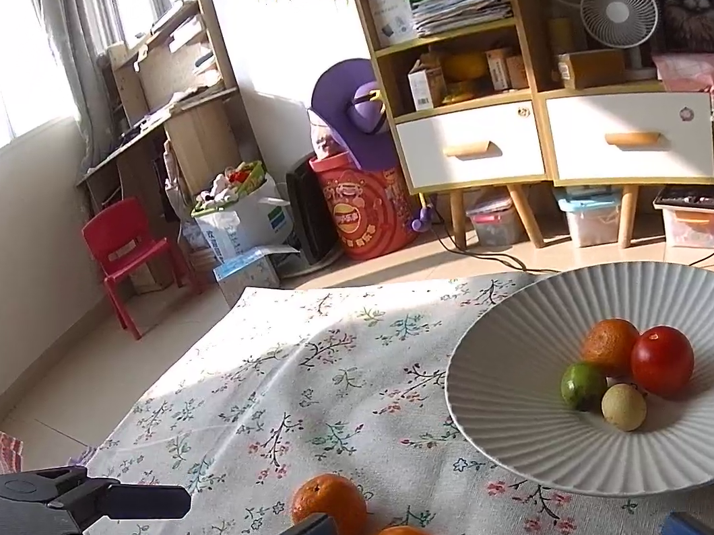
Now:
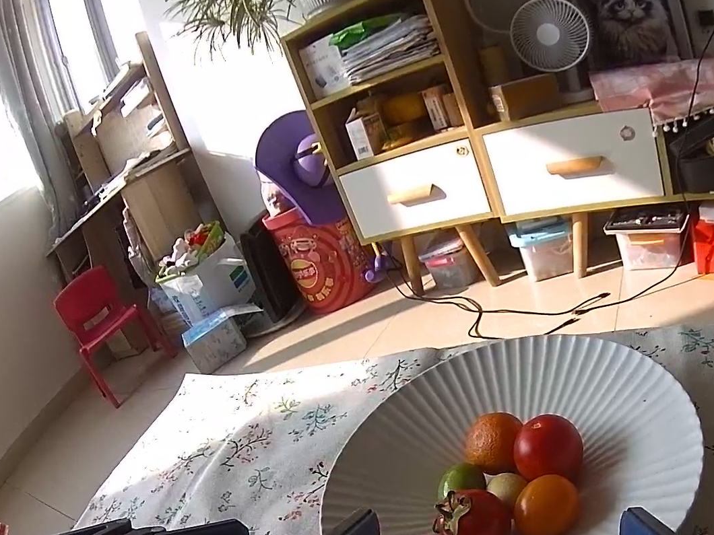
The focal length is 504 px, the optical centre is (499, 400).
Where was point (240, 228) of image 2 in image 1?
[282, 170]
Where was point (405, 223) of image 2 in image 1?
[457, 177]
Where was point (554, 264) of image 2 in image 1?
[599, 232]
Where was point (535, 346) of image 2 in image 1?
[643, 270]
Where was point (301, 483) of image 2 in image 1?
[395, 382]
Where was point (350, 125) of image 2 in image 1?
[413, 76]
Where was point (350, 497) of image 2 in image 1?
[473, 383]
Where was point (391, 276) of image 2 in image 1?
[434, 228]
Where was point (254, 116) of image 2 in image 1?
[311, 62]
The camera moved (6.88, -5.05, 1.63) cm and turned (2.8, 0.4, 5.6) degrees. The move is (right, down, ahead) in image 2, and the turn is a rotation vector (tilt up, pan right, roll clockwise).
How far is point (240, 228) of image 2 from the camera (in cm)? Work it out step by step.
Same point in image 1: (282, 170)
Lens distortion: too large to triangulate
Depth by eye: about 162.5 cm
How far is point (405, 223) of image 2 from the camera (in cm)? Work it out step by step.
Same point in image 1: (457, 177)
Lens distortion: too large to triangulate
Depth by eye: about 117.1 cm
